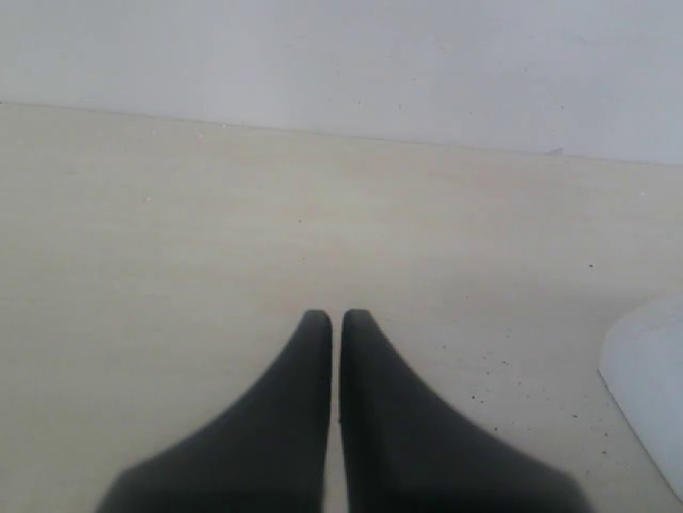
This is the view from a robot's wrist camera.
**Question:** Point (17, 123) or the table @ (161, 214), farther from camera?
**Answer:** Point (17, 123), it's more distant.

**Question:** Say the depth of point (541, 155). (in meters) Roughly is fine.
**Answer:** Estimated at 0.71 meters.

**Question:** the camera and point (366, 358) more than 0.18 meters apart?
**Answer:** no

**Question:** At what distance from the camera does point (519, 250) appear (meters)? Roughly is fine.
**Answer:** It's 0.50 meters away.

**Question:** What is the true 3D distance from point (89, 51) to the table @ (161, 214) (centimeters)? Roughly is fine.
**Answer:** Approximately 27 centimeters.

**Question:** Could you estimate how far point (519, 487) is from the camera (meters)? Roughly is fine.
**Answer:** It's 0.05 meters away.

